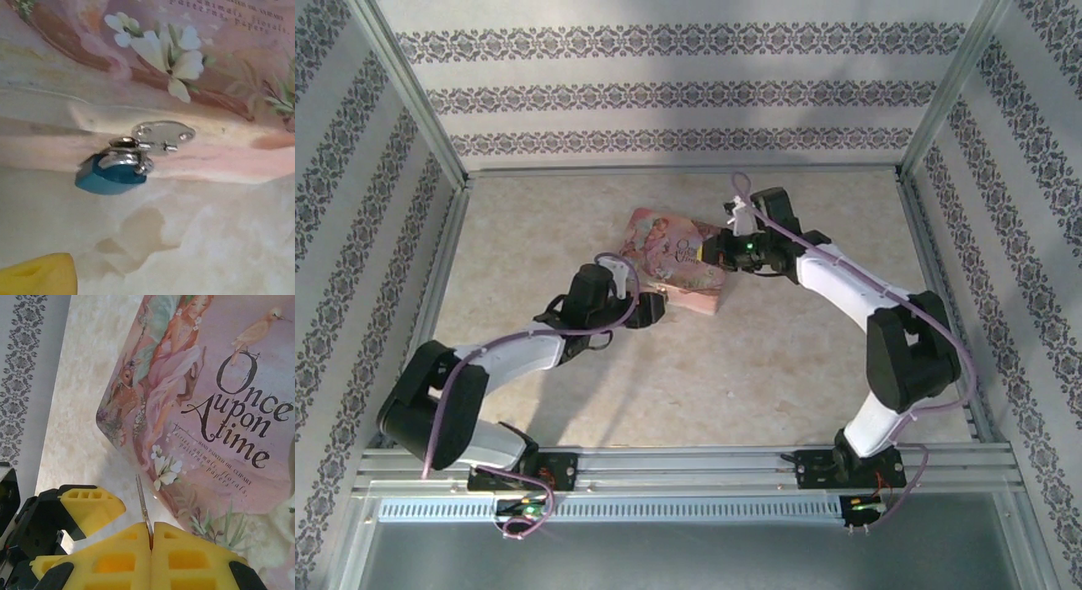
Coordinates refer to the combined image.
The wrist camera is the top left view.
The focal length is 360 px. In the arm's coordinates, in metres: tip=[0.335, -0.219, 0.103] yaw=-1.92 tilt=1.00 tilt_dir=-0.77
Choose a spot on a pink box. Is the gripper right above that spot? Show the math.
Pink box: pixel (199, 31)
Where the gripper would land: (81, 285)
Error right in the image ≈ 0.006 m
Error up in the image ≈ 0.084 m
Image right, in the arm's axes = (cos(yaw), sin(yaw)) = (cos(-1.92), sin(-1.92)) = (-0.342, -0.940)
Image up, in the arm's axes = (-sin(yaw), cos(yaw)) = (0.940, -0.342)
Move = error right * image right + error up * image up = 0.006 * (-0.342, -0.940) + 0.084 * (0.940, -0.342) = (0.077, -0.034) m
New position = tip + move = (0.335, -0.219) + (0.077, -0.034) = (0.412, -0.253) m
Distance to move = sqrt(0.077^2 + (-0.034)^2) = 0.084 m
Lined up (within 0.02 m)? 0.084 >= 0.02, so no
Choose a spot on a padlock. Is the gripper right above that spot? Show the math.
Padlock: pixel (110, 175)
Where the gripper would land: (81, 285)
Error right in the image ≈ -0.007 m (measured parallel to the ground, though from here the point appears right of the landing spot)
Error up in the image ≈ 0.039 m
Image right, in the arm's axes = (cos(yaw), sin(yaw)) = (cos(-1.92), sin(-1.92)) = (-0.342, -0.940)
Image up, in the arm's axes = (-sin(yaw), cos(yaw)) = (0.940, -0.342)
Move = error right * image right + error up * image up = -0.007 * (-0.342, -0.940) + 0.039 * (0.940, -0.342) = (0.039, -0.007) m
New position = tip + move = (0.335, -0.219) + (0.039, -0.007) = (0.374, -0.226) m
Distance to move = sqrt(0.039^2 + (-0.007)^2) = 0.040 m
Lined up (within 0.02 m)? 0.040 >= 0.02, so no
